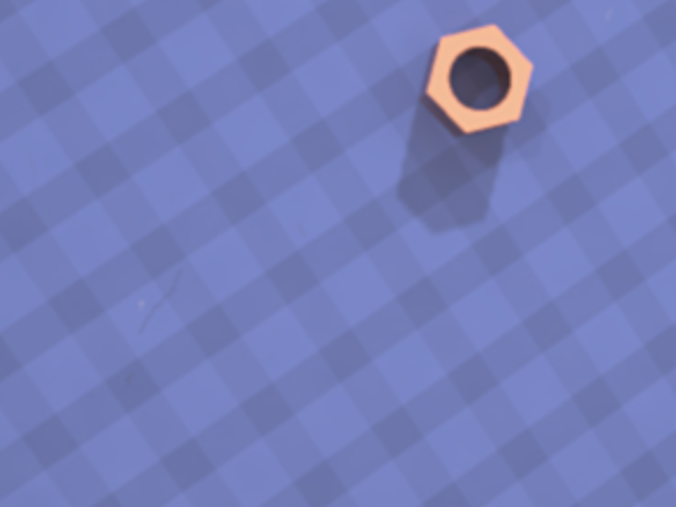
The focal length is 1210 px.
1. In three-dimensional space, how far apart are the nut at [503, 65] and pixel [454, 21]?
1.2 cm.
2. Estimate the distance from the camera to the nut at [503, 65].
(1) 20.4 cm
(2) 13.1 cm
(1)
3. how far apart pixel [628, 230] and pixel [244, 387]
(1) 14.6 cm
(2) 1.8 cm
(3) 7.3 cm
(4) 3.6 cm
(3)
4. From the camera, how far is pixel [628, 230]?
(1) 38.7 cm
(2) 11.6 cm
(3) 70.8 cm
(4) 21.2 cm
(4)
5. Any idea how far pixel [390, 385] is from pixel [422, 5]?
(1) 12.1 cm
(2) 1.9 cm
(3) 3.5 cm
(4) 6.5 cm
(4)
